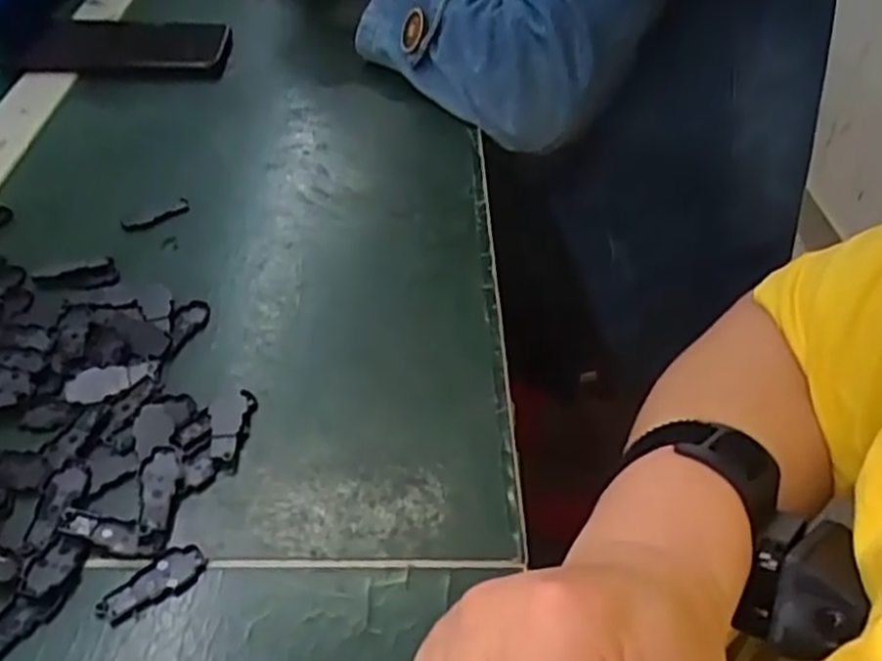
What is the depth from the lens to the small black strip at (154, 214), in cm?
44.4
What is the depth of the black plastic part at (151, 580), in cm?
28.4
